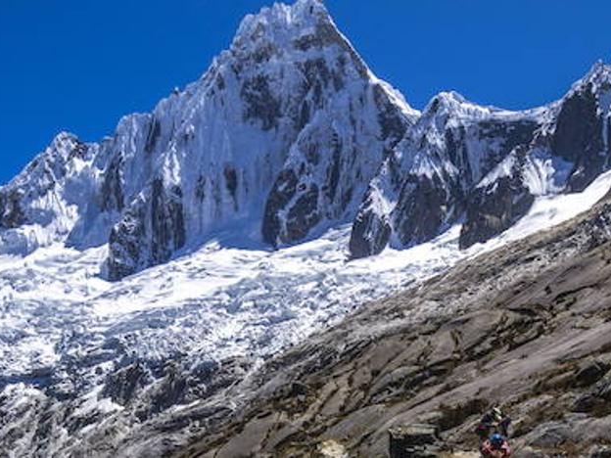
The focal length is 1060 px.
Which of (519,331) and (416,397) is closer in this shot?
(416,397)

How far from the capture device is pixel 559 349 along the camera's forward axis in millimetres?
57958

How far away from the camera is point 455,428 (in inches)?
2010

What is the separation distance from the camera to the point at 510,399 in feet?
165

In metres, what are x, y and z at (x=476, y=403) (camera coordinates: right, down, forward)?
(8.66, 8.86, 53.52)

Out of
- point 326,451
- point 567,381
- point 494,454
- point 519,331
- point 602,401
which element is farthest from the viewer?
point 519,331

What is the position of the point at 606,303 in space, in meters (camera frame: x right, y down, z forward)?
(20.20, 5.03, 70.39)

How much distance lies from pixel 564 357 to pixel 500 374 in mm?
4482

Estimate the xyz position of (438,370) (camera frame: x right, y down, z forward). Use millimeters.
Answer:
(9659, 10295, 76968)

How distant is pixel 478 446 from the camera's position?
140ft

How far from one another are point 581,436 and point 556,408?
27.9ft

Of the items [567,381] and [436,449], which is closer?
[436,449]

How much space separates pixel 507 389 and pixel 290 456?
16929 mm

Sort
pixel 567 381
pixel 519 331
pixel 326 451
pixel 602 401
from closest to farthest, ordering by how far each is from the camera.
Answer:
pixel 602 401, pixel 567 381, pixel 326 451, pixel 519 331

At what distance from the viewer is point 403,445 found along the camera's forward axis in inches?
1583

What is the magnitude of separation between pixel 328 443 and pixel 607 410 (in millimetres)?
26398

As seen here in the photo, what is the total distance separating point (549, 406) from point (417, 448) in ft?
25.0

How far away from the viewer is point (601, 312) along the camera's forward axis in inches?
2690

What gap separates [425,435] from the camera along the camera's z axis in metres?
40.6

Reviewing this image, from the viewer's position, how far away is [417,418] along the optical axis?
2167 inches

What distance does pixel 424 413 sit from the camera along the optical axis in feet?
185

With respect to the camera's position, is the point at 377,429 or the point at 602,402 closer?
the point at 602,402

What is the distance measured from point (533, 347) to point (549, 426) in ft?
94.5
